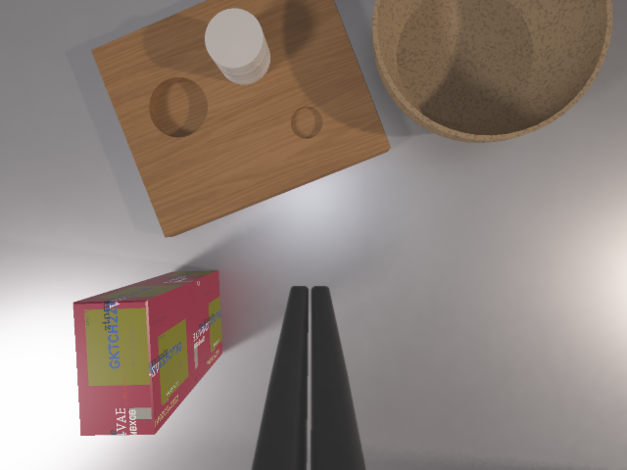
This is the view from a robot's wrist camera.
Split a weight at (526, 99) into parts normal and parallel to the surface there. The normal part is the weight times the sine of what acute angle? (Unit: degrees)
38°
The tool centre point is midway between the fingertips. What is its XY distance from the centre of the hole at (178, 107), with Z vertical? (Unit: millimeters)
155 mm
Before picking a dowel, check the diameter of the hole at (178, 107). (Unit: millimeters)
45 mm
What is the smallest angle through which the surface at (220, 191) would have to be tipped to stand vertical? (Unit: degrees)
90°
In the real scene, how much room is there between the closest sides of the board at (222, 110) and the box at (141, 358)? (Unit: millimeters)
28 mm
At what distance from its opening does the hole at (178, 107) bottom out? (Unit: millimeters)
10 mm
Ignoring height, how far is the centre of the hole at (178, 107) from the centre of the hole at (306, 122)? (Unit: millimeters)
97 mm
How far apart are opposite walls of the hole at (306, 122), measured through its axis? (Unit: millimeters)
24 mm
